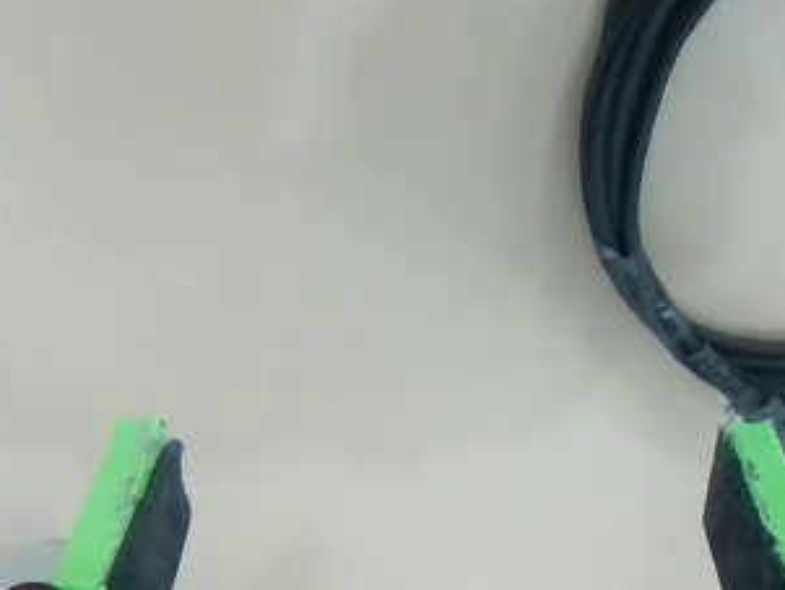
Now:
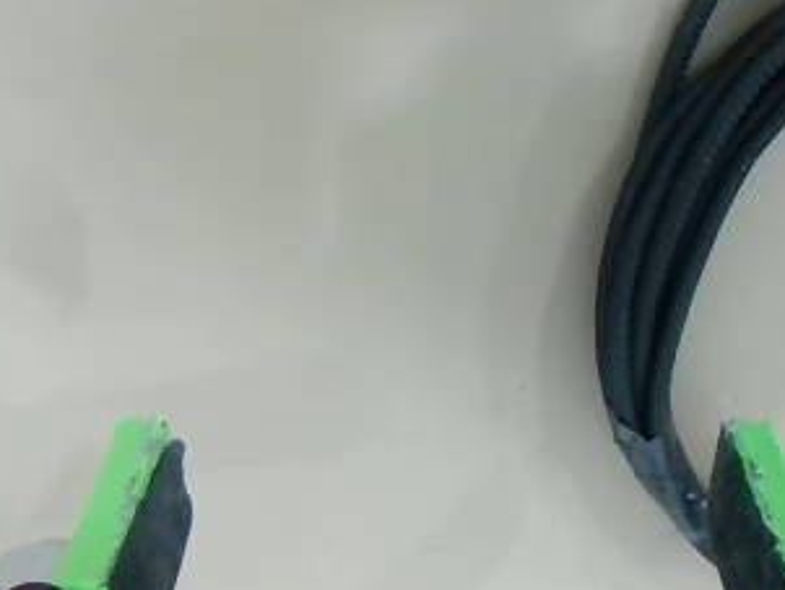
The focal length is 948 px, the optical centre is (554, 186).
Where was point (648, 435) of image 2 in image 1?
[625, 254]
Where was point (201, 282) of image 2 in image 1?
[286, 166]
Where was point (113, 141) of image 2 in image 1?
[219, 64]
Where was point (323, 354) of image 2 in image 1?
[378, 216]
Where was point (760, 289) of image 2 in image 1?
[697, 148]
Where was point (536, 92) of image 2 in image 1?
[523, 8]
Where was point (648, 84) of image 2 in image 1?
out of view
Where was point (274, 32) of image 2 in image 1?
out of view
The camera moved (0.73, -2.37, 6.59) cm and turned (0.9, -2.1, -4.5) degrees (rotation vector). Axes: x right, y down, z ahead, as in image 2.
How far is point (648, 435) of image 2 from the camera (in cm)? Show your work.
In image 1: (625, 254)
Lens distortion: small
With the camera's turn undone = (625, 254) rotated by (-0.9, 2.1, 4.5) degrees = (654, 276)
Shift in y = 276 - 435 = -159 px
Pixels from centre = 276 - 186 = 90 px
Depth = (focal length × move down - pixels from centre × move ahead) / shift = (948 × (-2.37) - 90 × 6.59) / (-159) = (-2246.76 - 593.1) / (-159) = -2839.86 / (-159) = 17.9 cm
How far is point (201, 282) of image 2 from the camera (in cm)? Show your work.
In image 1: (286, 166)
Lens distortion: too large to triangulate
Depth ≈ 16.4 cm
